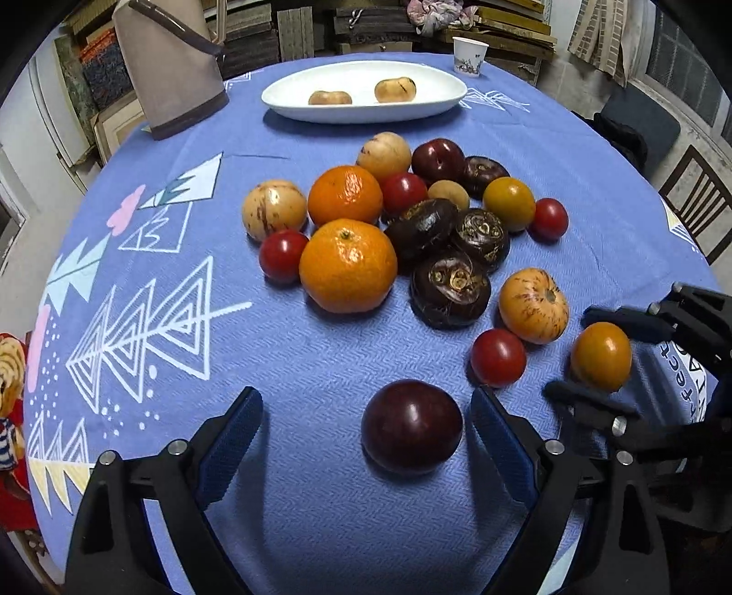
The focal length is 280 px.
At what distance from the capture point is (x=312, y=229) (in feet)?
0.592

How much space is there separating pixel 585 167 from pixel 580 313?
0.238 metres

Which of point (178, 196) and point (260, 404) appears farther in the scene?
point (178, 196)

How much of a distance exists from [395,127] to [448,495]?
0.311m

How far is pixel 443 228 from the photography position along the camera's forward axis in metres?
0.135

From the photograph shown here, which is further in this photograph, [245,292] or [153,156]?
[153,156]

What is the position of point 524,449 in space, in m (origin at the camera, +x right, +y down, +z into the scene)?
(0.048, 0.042, 0.069)

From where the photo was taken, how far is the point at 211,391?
13.0 centimetres

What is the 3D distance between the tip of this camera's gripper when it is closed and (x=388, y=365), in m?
0.015

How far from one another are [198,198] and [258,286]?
13.6 cm

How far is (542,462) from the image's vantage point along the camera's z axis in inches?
2.50

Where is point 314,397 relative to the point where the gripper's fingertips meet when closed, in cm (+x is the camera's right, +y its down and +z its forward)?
(-2.5, 0.6, -0.1)

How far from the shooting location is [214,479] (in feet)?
0.215

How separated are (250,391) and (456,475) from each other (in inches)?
3.89

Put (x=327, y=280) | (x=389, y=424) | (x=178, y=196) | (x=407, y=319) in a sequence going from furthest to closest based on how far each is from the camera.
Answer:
(x=178, y=196) → (x=407, y=319) → (x=327, y=280) → (x=389, y=424)

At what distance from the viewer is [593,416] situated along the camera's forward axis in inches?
3.62

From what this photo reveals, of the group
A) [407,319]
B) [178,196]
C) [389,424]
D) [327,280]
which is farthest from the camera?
[178,196]

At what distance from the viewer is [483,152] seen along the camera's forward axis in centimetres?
22.9

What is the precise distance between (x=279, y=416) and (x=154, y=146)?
48.7cm

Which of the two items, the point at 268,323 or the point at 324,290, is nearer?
the point at 324,290

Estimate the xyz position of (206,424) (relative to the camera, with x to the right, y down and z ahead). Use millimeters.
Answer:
(-56, 39, 81)

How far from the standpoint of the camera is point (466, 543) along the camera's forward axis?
90 mm

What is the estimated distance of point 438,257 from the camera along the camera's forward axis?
5.47 inches

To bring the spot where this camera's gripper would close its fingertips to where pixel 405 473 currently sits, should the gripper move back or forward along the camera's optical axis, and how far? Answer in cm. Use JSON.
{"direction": "back", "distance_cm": 3.5}

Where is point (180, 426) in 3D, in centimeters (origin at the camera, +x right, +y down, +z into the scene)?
(-10.2, 6.3, 12.0)

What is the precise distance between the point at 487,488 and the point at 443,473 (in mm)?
24

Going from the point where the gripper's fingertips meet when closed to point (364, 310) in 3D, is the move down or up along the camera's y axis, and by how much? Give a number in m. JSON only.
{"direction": "up", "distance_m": 0.035}
